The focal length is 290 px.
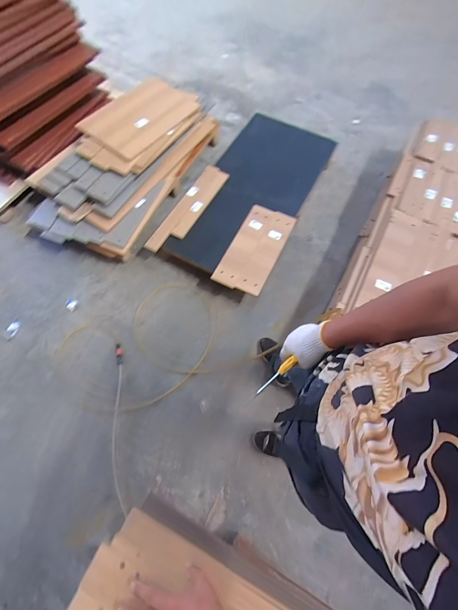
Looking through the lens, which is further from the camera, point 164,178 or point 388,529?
point 164,178

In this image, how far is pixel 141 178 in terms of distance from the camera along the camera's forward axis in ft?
4.79

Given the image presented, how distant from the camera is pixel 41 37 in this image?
4.635 feet

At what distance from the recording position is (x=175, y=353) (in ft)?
4.58

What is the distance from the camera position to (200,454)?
48.54 inches

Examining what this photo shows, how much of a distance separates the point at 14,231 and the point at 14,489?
4.050ft

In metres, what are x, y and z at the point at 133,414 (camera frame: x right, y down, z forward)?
(-0.419, 0.482, 1.278)

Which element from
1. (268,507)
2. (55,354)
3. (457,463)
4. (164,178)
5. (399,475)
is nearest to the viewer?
(457,463)

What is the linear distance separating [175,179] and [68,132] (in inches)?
26.04

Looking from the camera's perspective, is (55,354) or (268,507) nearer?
(268,507)

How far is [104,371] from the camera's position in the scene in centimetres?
133.6

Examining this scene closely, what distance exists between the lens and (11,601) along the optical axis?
3.353ft

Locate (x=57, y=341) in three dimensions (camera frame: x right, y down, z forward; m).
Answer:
(-0.826, 0.177, 1.400)

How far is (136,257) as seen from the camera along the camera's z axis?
1549 millimetres

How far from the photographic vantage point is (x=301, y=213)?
5.593 feet

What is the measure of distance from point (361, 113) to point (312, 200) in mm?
812

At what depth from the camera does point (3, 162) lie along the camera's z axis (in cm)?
148.4

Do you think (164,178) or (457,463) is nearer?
(457,463)

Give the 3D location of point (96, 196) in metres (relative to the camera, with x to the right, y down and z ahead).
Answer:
(-0.629, -0.515, 1.377)

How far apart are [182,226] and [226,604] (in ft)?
4.47

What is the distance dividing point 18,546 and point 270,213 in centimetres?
176.2

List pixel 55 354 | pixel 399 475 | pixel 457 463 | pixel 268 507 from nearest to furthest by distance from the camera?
pixel 457 463, pixel 399 475, pixel 268 507, pixel 55 354

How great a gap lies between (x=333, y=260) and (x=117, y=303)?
117.3 centimetres
